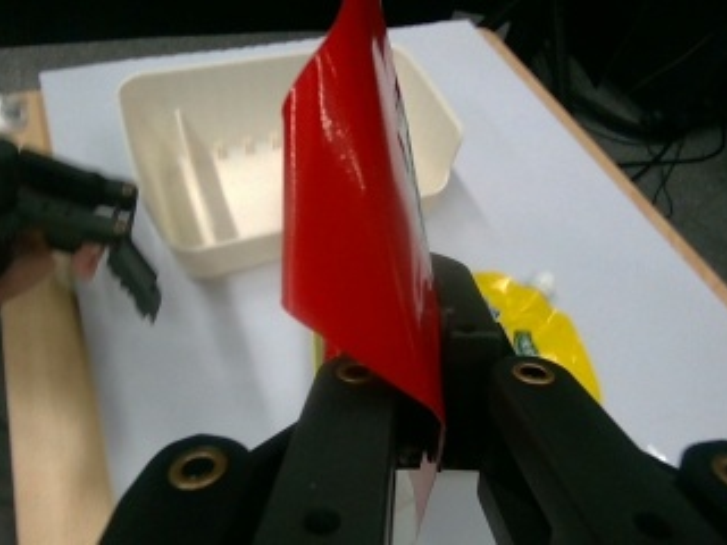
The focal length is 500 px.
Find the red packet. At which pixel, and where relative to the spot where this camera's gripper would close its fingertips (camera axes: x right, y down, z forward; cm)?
(364,214), offset (-1.0, -1.4, -4.6)

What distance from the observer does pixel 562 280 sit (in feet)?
1.39

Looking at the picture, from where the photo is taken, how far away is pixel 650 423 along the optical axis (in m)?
0.36

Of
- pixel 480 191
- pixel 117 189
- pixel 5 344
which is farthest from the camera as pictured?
pixel 480 191

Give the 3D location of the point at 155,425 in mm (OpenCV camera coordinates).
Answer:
(-135, 100, 320)

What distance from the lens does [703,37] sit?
1244 mm

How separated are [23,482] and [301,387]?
0.18 metres

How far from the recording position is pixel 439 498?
1.030 ft

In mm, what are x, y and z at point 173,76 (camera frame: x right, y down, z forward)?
(-142, -148, 370)

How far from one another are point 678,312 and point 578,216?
11.9cm

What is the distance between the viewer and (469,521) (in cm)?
30.8

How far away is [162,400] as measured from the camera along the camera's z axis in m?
0.33

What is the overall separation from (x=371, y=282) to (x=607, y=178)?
0.51m

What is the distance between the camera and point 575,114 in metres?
1.55

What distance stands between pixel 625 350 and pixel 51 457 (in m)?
0.42

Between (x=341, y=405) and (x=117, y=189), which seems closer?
(x=341, y=405)

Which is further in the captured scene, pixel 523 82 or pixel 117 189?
pixel 523 82

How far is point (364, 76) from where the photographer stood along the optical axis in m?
0.07
